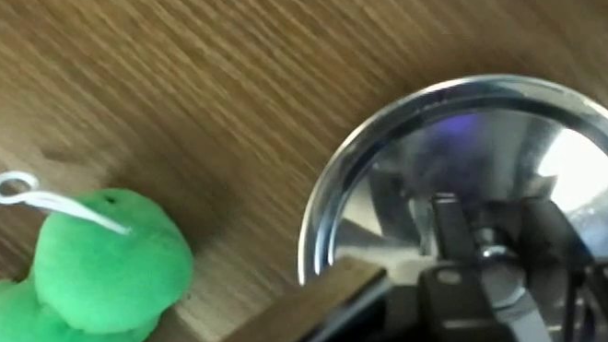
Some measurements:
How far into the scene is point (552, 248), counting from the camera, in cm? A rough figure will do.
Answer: approx. 13 cm
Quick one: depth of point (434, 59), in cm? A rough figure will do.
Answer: approx. 17 cm
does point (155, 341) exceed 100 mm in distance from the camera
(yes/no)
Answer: yes
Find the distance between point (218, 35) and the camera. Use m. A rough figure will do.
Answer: approx. 0.18 m
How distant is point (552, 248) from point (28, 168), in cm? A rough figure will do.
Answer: approx. 15 cm
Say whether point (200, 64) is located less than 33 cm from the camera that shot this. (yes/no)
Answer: yes
